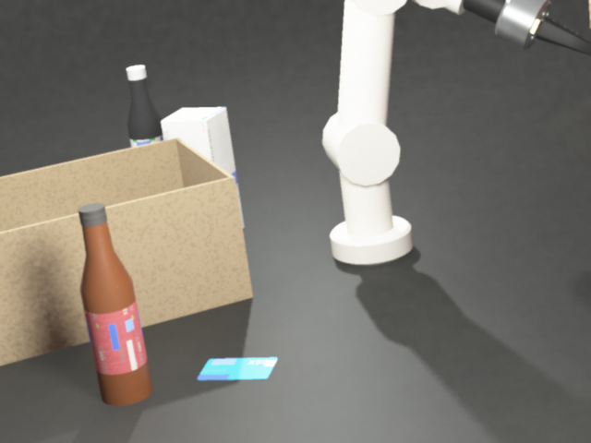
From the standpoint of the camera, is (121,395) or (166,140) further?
(166,140)

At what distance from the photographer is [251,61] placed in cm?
318.7

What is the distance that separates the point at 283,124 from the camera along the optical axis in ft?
8.439

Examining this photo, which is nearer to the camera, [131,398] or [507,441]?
[507,441]

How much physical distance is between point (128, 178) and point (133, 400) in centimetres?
50.0

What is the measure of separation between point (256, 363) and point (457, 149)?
84.7 cm

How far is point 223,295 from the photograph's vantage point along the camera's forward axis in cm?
171.6

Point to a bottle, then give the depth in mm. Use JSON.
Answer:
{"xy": [112, 315], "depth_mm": 1438}

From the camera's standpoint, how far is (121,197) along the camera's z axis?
189.6 cm

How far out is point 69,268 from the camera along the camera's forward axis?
1627mm

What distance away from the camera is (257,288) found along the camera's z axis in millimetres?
1761

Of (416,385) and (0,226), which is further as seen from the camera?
(0,226)

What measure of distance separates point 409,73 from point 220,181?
1.255 m

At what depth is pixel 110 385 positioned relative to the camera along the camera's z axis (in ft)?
4.817

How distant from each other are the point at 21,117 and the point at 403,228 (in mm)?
1386

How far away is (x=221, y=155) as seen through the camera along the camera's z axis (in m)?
1.930

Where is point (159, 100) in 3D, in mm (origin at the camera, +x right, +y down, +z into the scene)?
(-308, -275, 2917)

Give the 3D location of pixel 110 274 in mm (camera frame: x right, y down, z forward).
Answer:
(-206, 59, 1432)
